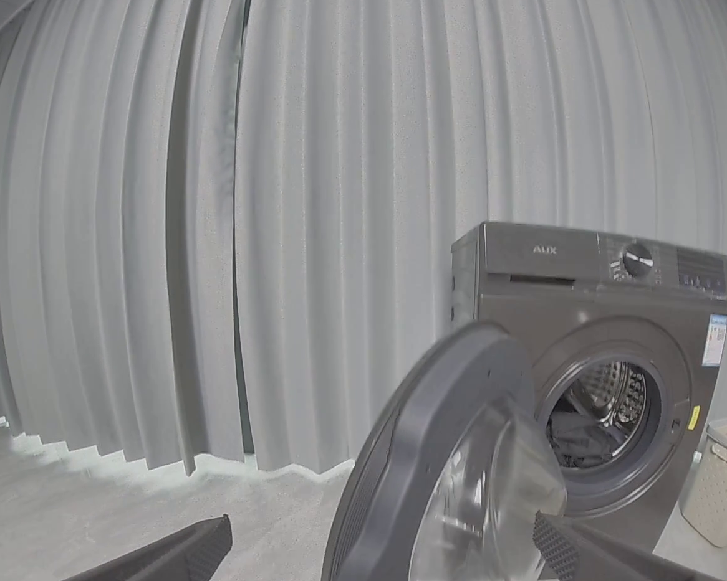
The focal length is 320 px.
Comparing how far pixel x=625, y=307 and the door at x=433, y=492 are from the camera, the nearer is the door at x=433, y=492.
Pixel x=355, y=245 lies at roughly 106.2 centimetres from the camera.
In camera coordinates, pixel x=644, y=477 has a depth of 49.5 centimetres.
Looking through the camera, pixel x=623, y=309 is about 49.4 centimetres away.
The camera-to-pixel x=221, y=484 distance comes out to 101.5 centimetres.
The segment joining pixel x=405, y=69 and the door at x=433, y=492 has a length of 121.4 centimetres.
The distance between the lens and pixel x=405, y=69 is 101.6 centimetres.
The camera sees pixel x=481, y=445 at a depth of 28.6 centimetres.
